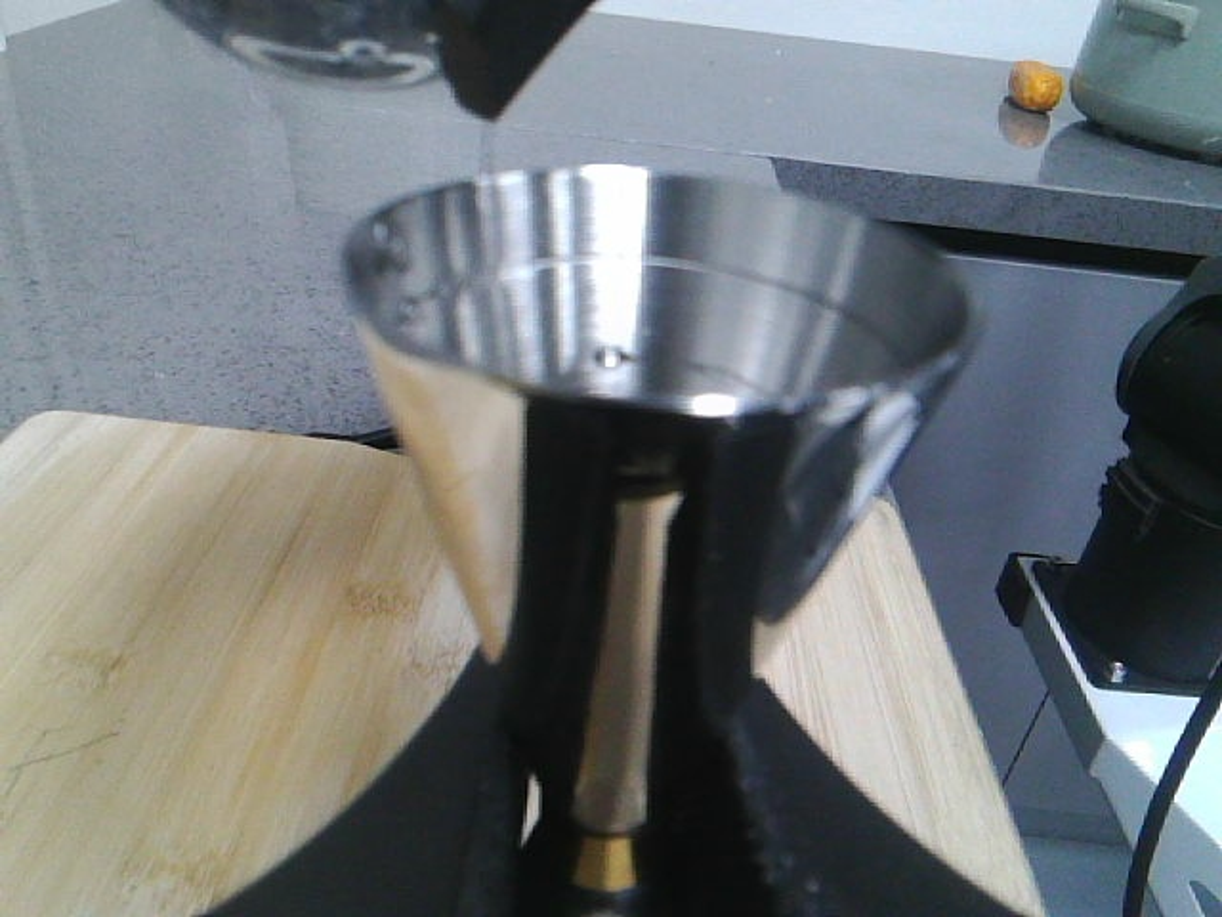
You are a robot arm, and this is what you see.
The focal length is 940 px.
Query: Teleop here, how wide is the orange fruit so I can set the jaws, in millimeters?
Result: Around 52 millimetres
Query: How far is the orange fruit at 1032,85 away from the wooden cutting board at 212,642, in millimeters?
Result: Around 986 millimetres
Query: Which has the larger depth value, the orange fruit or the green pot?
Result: The orange fruit
